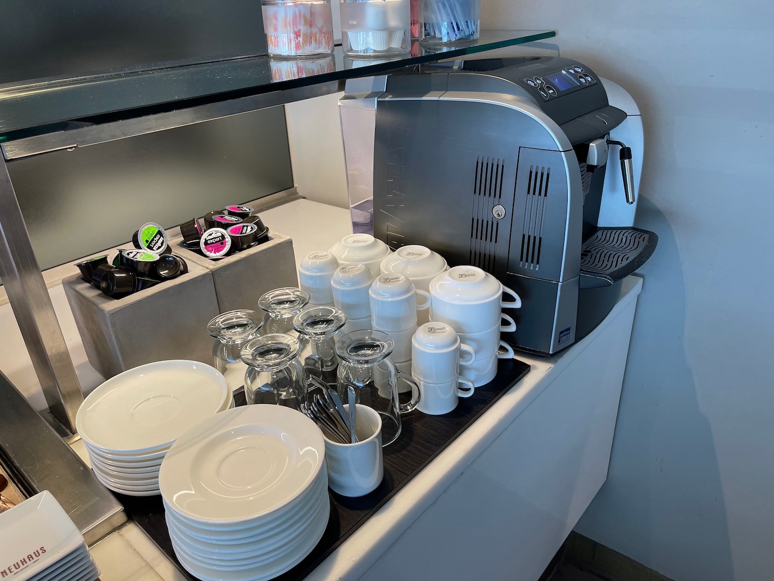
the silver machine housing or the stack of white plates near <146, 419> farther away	The silver machine housing.
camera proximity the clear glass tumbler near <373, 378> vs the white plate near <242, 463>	The white plate.
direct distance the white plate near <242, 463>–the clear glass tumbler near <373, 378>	222 mm.
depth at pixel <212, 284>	964 mm.
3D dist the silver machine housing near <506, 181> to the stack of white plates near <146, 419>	487 mm.
